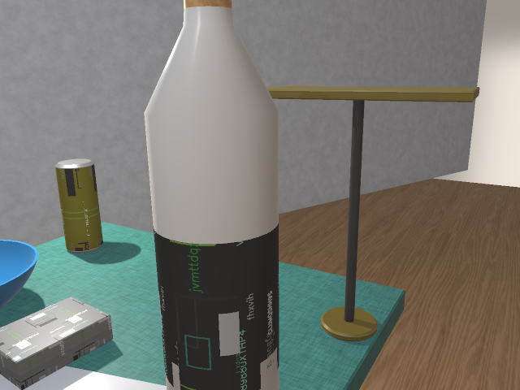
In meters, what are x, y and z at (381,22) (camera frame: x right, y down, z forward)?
(0.976, -1.387, 3.622)

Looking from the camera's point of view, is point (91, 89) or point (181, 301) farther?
point (91, 89)

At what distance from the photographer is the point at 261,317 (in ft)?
1.003

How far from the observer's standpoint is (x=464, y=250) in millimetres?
2700

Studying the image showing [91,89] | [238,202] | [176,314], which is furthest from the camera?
[91,89]

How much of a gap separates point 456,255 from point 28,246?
253.5 centimetres

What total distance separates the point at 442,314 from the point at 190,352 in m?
1.958

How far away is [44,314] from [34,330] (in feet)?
0.091

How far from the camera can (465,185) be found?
417.9cm

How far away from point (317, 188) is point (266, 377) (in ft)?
10.899

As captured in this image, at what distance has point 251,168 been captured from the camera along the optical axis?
0.274 meters

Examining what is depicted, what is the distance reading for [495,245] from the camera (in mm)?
2767

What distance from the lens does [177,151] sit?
26.6 centimetres

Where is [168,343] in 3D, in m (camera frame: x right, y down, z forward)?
(-0.064, 0.104, 0.316)

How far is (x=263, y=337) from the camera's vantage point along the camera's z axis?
312 mm

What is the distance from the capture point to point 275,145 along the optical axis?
29.1 centimetres

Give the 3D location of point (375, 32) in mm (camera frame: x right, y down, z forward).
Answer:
(927, -1304, 3609)

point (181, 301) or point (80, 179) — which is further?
point (80, 179)

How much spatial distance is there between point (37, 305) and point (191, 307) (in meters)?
0.318

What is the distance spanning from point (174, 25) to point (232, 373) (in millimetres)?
2658

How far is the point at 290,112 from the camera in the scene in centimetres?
329.3

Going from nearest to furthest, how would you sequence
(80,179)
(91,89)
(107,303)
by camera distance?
(107,303), (80,179), (91,89)

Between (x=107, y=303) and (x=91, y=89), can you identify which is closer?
(x=107, y=303)
